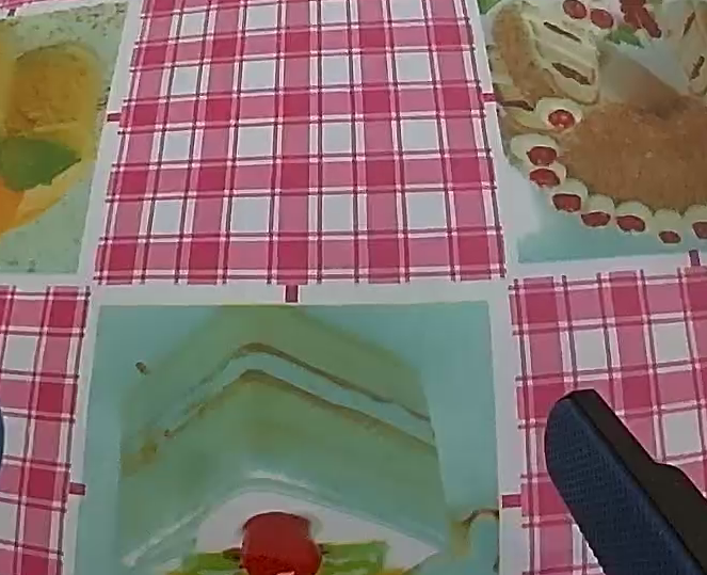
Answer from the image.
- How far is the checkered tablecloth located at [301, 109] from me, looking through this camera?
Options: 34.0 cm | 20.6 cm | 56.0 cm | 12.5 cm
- 20.6 cm
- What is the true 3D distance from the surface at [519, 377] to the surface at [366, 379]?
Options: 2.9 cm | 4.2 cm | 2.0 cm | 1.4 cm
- 4.2 cm
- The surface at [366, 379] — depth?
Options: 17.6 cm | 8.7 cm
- 17.6 cm
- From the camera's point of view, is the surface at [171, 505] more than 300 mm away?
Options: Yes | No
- No
